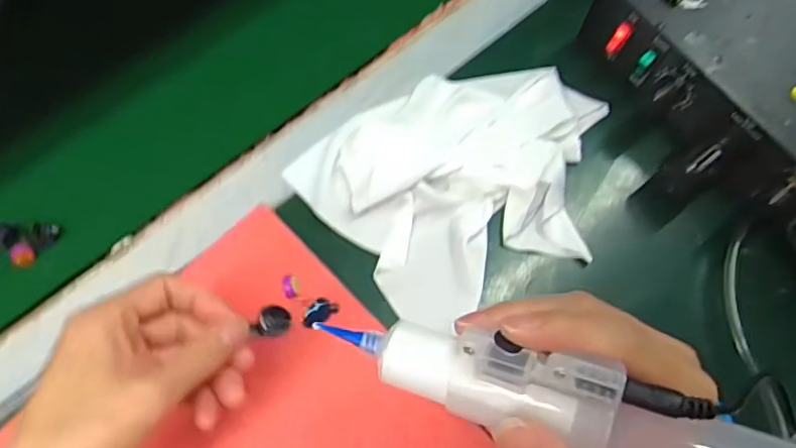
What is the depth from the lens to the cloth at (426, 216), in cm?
35.4
